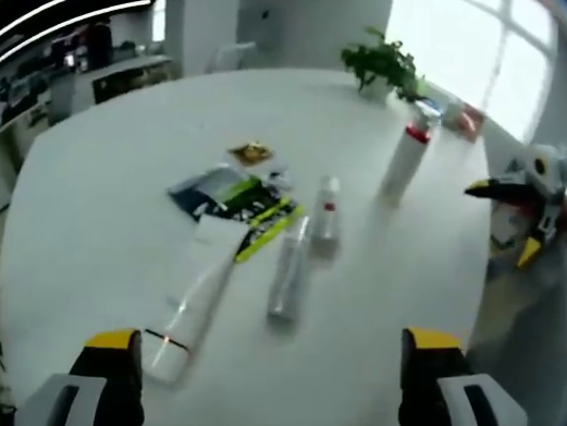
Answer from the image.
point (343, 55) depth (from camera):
84.5 cm
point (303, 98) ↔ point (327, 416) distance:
78.8 cm
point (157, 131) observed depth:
43.7 cm
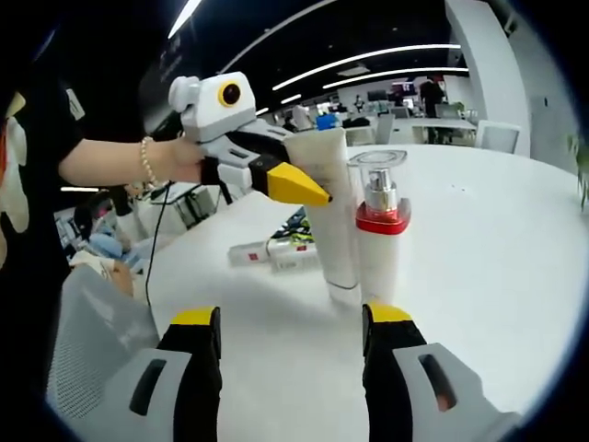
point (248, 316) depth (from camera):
23.7 cm
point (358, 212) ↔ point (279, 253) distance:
19.0 cm
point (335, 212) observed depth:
15.7 cm
